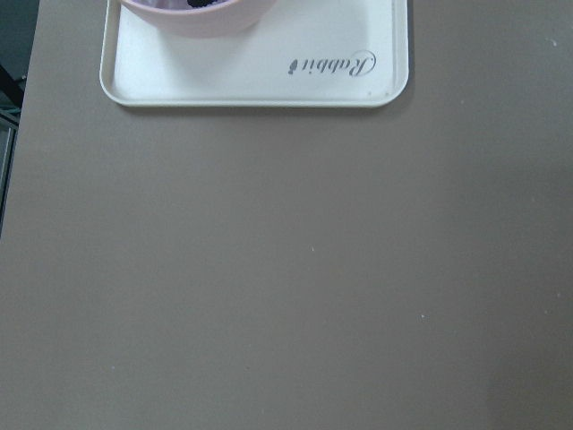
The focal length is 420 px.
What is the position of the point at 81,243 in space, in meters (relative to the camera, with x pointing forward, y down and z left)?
(0.405, 0.025, 0.201)

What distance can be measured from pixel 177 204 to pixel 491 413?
0.340 meters

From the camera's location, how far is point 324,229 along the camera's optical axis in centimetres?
39.4

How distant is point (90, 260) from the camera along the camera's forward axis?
40.2cm

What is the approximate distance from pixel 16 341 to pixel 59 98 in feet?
0.802

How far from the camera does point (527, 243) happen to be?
380 mm

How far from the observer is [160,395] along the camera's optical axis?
0.377 metres

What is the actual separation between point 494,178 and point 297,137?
0.191 meters

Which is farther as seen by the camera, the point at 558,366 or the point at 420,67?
the point at 420,67

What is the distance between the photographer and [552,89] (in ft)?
1.323

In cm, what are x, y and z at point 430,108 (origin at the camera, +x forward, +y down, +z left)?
(40.7, -10.6, -14.0)

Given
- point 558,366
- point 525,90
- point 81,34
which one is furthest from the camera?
point 81,34

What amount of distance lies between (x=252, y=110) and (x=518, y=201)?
0.268 meters

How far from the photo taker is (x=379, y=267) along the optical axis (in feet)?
1.263

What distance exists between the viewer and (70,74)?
0.433m

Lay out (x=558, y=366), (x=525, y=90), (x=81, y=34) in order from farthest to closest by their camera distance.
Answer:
(x=81, y=34) → (x=525, y=90) → (x=558, y=366)

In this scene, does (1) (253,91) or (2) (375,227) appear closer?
(2) (375,227)

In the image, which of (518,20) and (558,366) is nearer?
(558,366)

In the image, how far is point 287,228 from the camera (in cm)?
39.6

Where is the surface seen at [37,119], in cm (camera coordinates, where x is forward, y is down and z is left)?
(42.9, -10.1, 25.8)

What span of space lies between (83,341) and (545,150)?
18.56 inches

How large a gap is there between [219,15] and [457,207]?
10.54 inches

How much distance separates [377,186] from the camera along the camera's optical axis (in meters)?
0.397
